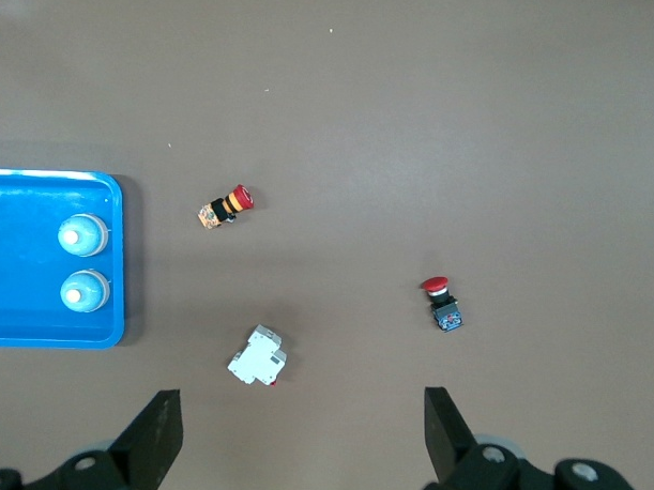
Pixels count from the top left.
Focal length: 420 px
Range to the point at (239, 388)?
657 mm

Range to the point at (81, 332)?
632 mm

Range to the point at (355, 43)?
607 mm

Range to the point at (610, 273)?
642 mm

